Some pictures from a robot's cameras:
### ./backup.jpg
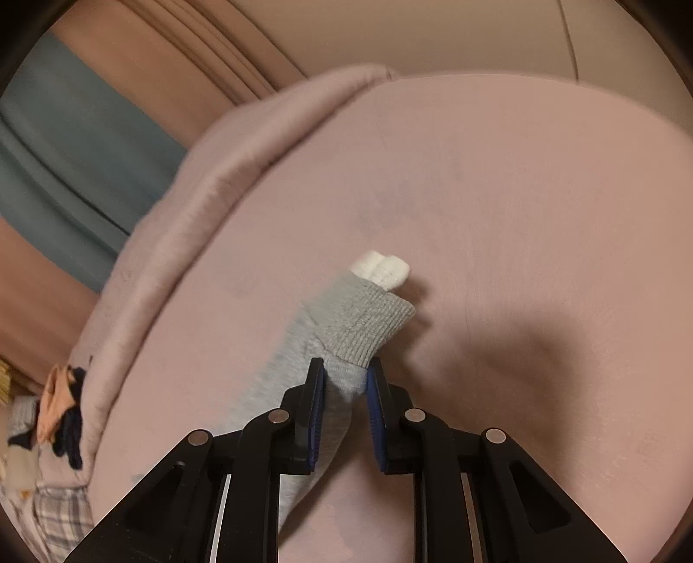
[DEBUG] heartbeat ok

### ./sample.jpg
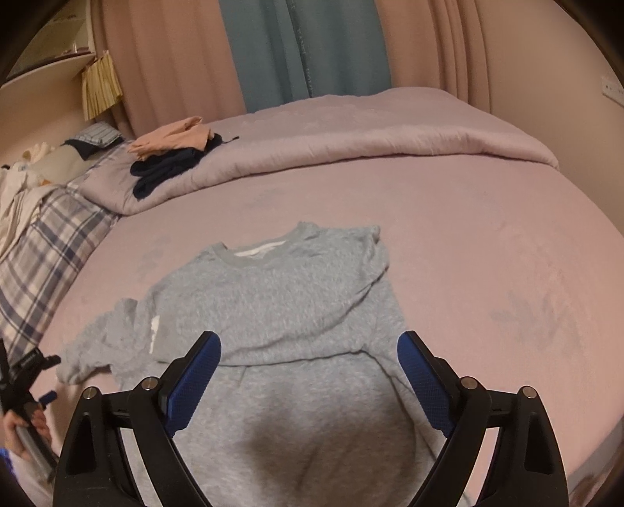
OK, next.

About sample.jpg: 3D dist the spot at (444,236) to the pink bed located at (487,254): 3 inches
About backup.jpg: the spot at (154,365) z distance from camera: 14 inches
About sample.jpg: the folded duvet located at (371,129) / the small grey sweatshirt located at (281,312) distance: 20 inches
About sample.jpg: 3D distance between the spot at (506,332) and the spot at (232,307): 13 inches
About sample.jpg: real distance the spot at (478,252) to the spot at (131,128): 72 inches
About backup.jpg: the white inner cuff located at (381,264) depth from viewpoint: 6 inches
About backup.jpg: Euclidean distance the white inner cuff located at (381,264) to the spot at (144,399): 18 inches
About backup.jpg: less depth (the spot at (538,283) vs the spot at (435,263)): the spot at (538,283)
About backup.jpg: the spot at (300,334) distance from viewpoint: 6 inches
